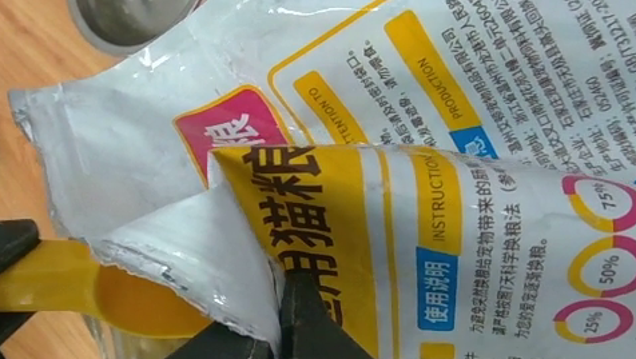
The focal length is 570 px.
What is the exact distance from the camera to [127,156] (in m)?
0.147

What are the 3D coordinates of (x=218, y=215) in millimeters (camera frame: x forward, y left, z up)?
(110, 19, -7)

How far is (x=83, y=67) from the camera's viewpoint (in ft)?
1.555

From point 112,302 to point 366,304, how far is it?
11.6 centimetres

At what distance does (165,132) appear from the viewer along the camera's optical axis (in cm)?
15.1

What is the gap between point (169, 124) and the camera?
0.498 feet

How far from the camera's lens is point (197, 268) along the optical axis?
103mm

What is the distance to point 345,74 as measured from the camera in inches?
5.75

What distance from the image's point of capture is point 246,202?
12.6 cm

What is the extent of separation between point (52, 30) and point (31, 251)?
0.345 m

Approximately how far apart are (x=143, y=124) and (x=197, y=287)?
0.066 m

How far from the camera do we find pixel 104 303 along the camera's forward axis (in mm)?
205

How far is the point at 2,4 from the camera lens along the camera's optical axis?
1.719 feet

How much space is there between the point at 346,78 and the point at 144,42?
11.57 inches

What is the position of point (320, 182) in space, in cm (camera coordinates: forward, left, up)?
(12.0, 0.0, -0.1)

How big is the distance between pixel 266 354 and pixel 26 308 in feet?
0.502

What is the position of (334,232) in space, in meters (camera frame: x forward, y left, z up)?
(0.125, -0.004, -0.012)

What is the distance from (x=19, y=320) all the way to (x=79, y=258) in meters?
0.035
